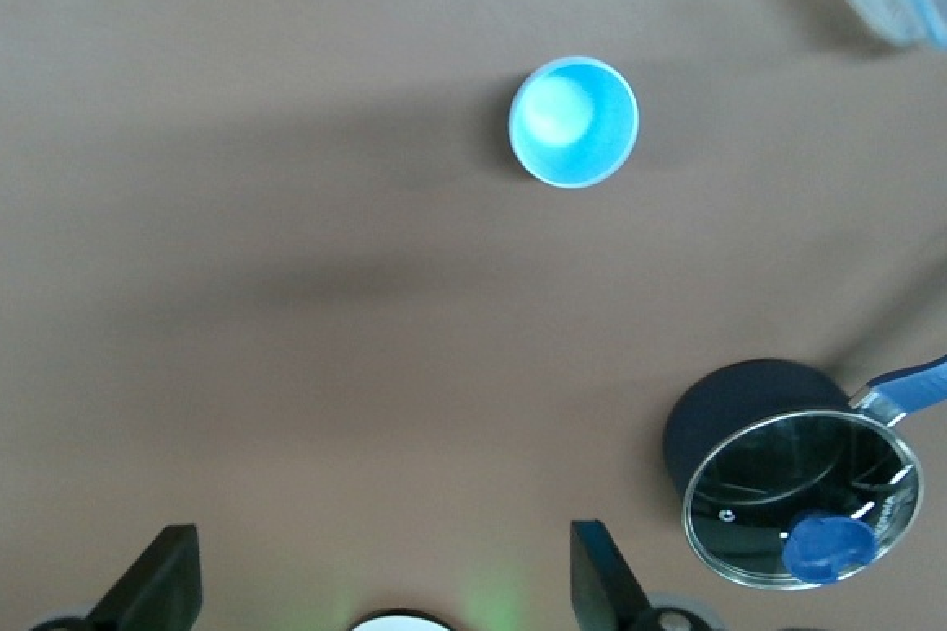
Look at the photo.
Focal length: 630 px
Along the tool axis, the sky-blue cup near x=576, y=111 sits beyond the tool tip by 296 millimetres.
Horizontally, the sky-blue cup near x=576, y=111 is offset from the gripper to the right.
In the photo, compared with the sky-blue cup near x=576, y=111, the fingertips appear lower.
